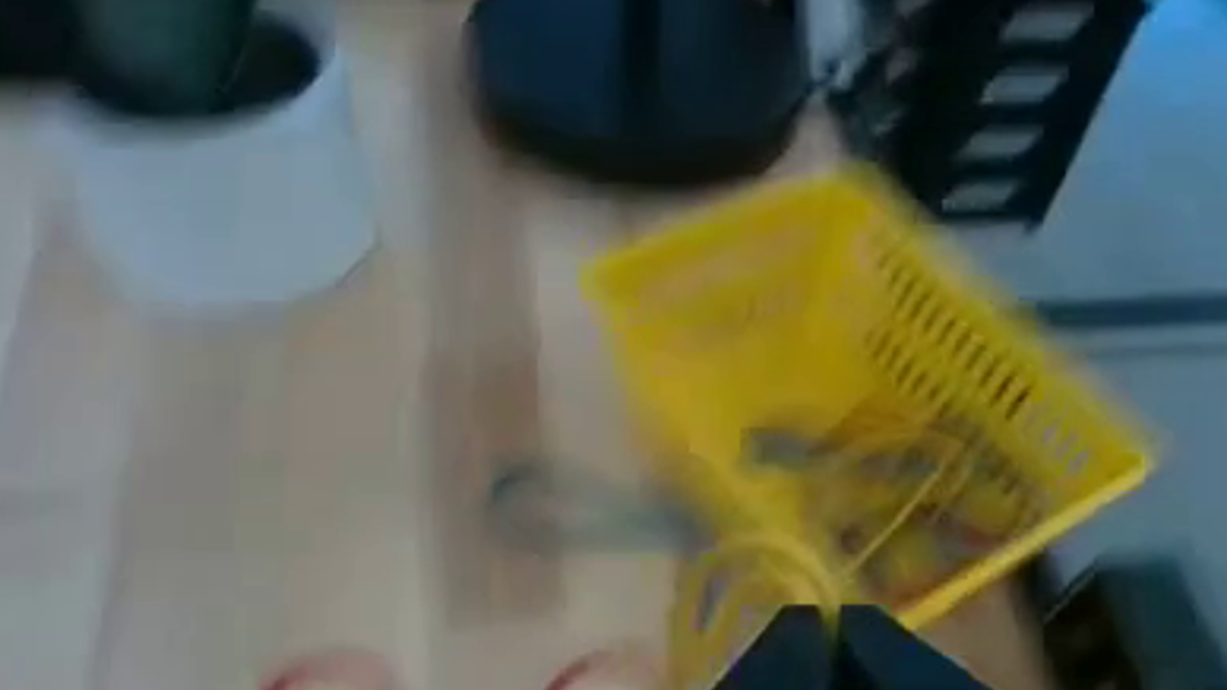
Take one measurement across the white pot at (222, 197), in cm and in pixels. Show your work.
True size ≈ 9.1 cm
Edge pixels: (80, 209), (354, 132)
Apparent size = √((354 − 80)² + (209 − 132)²) = 285 px
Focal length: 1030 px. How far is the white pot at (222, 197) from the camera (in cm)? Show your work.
Distance = focal length × true size ÷ apparent size = 1030 × 9.1 ÷ 285 = 32.9 cm
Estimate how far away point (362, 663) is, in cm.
29.5
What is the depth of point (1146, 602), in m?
0.28
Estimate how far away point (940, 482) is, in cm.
34.6
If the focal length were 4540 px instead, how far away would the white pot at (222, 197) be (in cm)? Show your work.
Distance = focal length × true size ÷ apparent size = 4540 × 9.1 ÷ 285 = 145.0 cm
